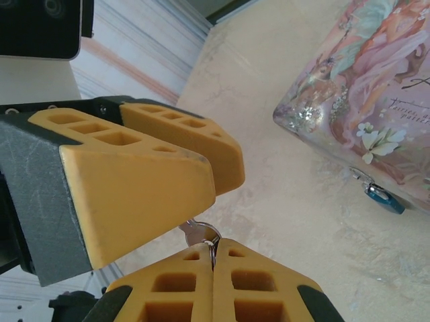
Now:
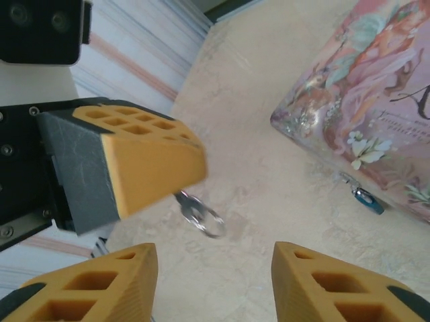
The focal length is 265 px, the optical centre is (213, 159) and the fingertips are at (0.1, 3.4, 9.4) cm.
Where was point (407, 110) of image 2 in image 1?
[422, 96]
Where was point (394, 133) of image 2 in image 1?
[409, 122]
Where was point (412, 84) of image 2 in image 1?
[425, 68]
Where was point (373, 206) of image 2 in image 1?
[391, 204]
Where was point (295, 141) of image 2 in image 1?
[300, 137]
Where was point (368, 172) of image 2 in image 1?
[381, 166]
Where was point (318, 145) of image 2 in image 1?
[324, 139]
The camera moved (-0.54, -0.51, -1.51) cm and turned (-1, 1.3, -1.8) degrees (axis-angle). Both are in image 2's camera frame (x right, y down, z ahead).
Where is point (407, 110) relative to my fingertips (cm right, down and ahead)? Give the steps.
In image 1: (422, 96)
Lens distortion: small
Corrected for the turn = (422, 96) rotated by (1, -1.3, 1.8) degrees = (415, 99)
Parallax in y = 99 − 110 = -11 px
Pixels from centre = 99 − 159 = -60 px
Depth = (focal length × move down − pixels from centre × move ahead) / parallax = (265 × (-0.51) − (-60) × (-1.51)) / (-11) = (-135.15 − 90.6) / (-11) = -225.75 / (-11) = 20.5 cm
Right of the camera ≈ 15.2 cm
Down from the camera ≈ -3.8 cm
From the fingertips = (right, down, depth) − fingertips = (15.2, -3.8, 20.5) − (0.1, 3.4, 9.4) = (15.1, -7.2, 11.1) cm
Between the fingers? no
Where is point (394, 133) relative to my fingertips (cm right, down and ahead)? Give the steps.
In image 1: (409, 122)
Lens distortion: small
Corrected for the turn = (409, 122) rotated by (1, -1.3, 1.8) degrees = (401, 124)
Parallax in y = 124 − 133 = -9 px, too small to triangulate
Estimated depth ≈ 20.3 cm
Right of the camera = (x − centre x) × depth / focal length = (394 − 213) × 20.3 / 265 = 13.9 cm
Down from the camera = (y − centre y) × depth / focal length = (133 − 159) × 20.3 / 265 = -2.0 cm
From the fingertips = (right, down, depth) − fingertips = (13.9, -2.0, 20.3) − (0.1, 3.4, 9.4) = (13.8, -5.4, 10.9) cm
Between the fingers? no
